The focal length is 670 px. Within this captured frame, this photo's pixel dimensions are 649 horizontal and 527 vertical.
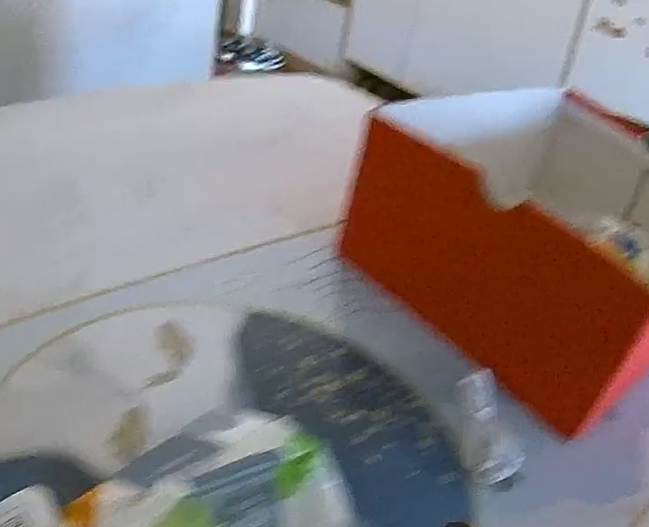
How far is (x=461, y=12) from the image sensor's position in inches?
91.62

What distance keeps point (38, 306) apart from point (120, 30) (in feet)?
3.548

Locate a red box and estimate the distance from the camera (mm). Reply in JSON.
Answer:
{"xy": [523, 300], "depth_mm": 367}

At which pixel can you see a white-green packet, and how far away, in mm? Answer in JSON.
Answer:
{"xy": [225, 489], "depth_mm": 234}

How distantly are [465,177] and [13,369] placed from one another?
266mm

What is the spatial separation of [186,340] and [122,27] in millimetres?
1114

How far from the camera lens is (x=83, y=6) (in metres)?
1.202

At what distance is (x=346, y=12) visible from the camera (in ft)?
9.055

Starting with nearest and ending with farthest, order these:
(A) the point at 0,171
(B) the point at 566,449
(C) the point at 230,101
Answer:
(B) the point at 566,449 < (A) the point at 0,171 < (C) the point at 230,101

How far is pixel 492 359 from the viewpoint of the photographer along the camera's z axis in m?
0.392

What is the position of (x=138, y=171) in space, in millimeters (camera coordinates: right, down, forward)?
(-143, -74, 512)

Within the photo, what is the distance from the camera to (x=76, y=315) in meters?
0.362

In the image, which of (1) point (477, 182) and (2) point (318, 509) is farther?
(1) point (477, 182)

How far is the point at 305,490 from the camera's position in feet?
0.836

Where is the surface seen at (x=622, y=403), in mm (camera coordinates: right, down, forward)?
(198, 83, 406)

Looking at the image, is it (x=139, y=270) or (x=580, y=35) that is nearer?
(x=139, y=270)

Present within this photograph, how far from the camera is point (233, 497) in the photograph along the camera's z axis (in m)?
0.236

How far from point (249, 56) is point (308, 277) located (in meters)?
2.746

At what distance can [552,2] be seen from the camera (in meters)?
2.053
